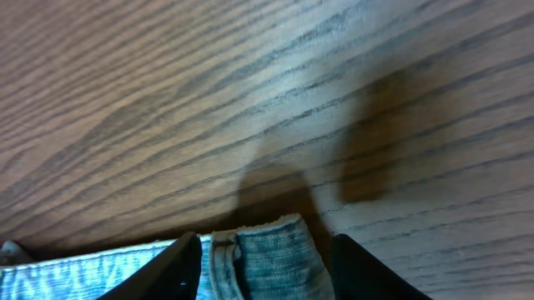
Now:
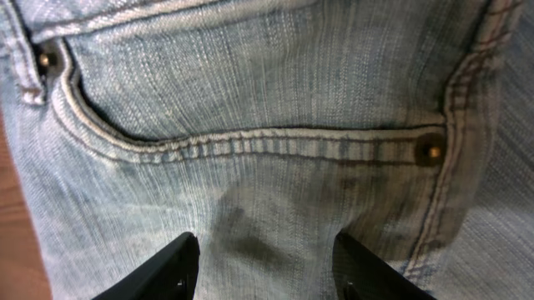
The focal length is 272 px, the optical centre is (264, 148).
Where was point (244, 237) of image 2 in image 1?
out of view
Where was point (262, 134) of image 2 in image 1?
out of view
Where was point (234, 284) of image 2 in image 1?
out of view
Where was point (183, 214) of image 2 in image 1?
out of view
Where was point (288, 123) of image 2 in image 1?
out of view
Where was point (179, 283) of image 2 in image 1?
on the gripper
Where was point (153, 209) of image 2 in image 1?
out of view
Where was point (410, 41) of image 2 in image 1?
out of view
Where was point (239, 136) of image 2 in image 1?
out of view
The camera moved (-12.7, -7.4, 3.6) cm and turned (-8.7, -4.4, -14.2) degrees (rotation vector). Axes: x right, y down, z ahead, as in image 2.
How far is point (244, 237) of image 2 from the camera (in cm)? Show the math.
In image 1: out of view, so can't triangulate
Estimated depth ≈ 10.7 cm
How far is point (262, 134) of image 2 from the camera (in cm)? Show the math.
In image 1: out of view, so can't triangulate
Estimated depth ≈ 9.2 cm
